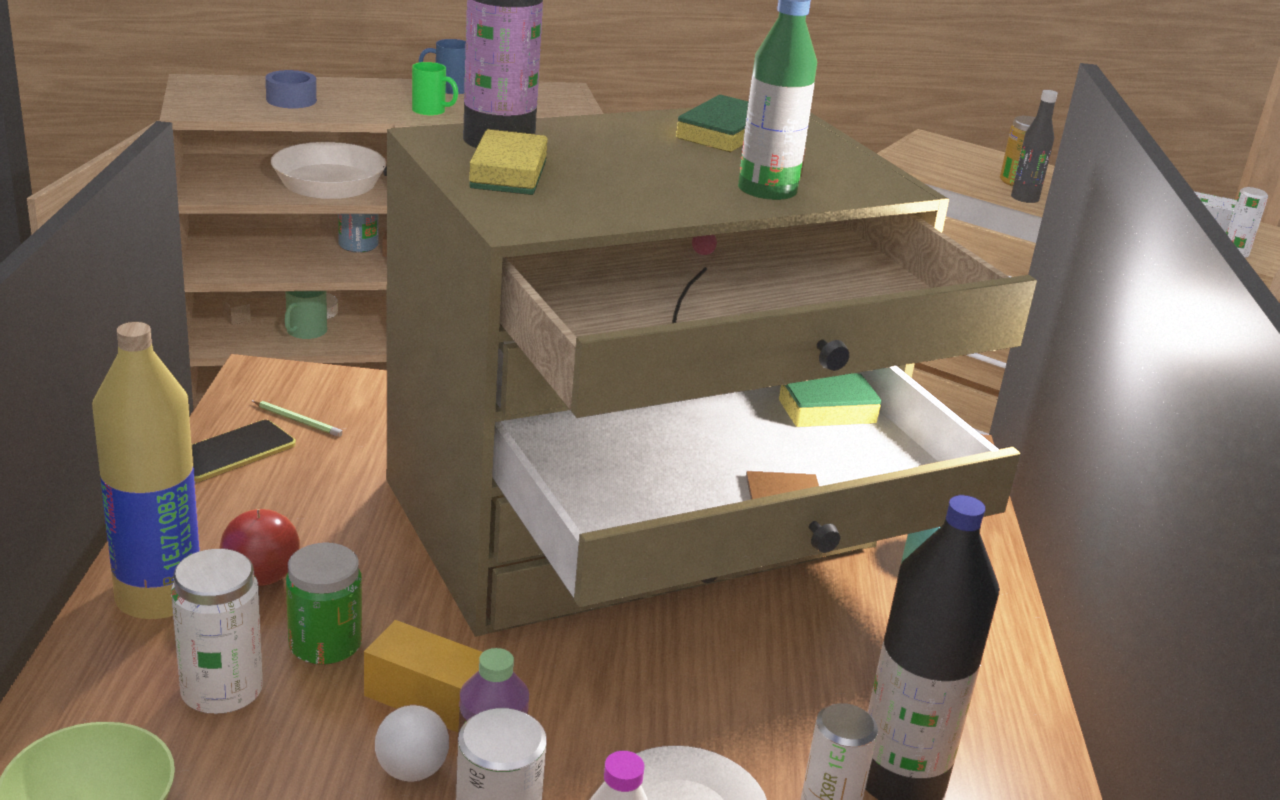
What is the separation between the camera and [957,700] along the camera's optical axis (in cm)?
127.3

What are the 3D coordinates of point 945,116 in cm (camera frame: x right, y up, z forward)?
(95.3, 88.5, 447.5)

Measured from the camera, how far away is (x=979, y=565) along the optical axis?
122.1cm

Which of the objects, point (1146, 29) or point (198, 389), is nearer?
point (198, 389)

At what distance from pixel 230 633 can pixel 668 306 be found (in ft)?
1.676

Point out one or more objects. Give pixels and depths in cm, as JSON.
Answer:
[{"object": "pencil", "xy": [299, 418], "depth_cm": 182.0}, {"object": "sponge", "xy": [831, 401], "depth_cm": 155.0}]

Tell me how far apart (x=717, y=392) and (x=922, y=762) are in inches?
15.32

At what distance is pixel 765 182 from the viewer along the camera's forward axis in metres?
1.428

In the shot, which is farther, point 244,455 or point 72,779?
point 244,455

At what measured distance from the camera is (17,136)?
287.6 cm

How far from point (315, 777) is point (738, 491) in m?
0.485

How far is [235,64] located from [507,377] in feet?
9.578

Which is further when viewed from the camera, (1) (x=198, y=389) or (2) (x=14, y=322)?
(1) (x=198, y=389)

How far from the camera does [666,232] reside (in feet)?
4.425

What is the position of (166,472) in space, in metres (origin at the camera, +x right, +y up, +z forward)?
(-0.461, -0.071, 1.395)

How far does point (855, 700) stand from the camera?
4.783ft

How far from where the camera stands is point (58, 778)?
4.122ft

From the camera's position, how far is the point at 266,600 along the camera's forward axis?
1.512m
